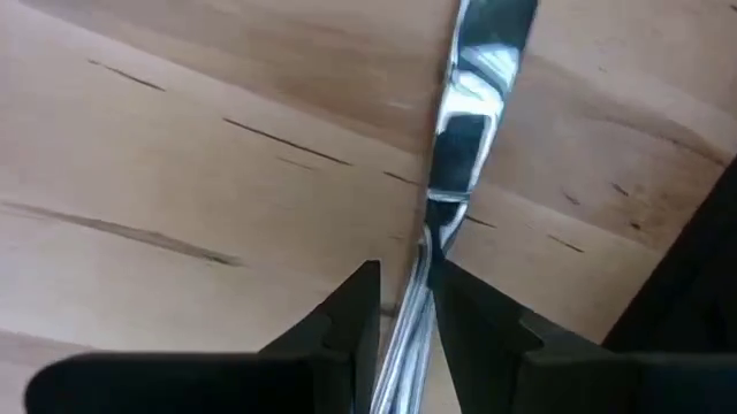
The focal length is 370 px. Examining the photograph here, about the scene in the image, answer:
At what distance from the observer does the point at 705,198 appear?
0.122 meters

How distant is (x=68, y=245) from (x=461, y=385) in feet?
0.363

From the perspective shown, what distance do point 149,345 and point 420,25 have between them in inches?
4.94

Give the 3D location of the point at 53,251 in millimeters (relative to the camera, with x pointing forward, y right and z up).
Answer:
(103, -89, -12)

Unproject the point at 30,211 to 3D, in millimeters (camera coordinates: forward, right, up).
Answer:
(98, -90, 0)

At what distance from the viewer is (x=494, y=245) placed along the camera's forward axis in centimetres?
12.0

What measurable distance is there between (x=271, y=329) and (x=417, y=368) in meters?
0.051

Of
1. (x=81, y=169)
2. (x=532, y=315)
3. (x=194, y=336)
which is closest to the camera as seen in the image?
(x=532, y=315)

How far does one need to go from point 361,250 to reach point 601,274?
3.38 inches

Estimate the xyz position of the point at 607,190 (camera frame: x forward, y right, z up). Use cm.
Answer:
(11.7, 7.5, 0.6)

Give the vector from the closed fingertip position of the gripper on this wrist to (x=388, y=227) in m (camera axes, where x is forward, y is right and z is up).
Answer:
(0.004, -0.005, 0.013)

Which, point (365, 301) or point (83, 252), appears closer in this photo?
point (365, 301)

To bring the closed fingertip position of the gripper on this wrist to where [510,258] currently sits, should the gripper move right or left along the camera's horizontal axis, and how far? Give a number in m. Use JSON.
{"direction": "right", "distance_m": 0.036}

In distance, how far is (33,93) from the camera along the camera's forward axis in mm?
88

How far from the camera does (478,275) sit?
0.124 meters

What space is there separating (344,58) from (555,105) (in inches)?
2.37

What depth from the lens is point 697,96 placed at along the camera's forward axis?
108 mm

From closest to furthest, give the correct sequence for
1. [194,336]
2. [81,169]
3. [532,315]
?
[532,315], [81,169], [194,336]

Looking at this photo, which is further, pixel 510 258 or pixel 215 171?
pixel 510 258

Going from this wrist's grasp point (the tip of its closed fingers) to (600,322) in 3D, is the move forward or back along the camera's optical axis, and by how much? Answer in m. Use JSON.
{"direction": "forward", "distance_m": 0.030}

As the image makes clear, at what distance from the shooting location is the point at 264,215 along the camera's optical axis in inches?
4.21

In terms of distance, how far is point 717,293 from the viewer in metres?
0.119

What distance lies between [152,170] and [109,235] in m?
0.024

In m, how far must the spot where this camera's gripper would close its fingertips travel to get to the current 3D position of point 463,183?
0.031

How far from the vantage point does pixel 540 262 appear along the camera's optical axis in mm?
125

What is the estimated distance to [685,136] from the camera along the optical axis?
0.370 feet
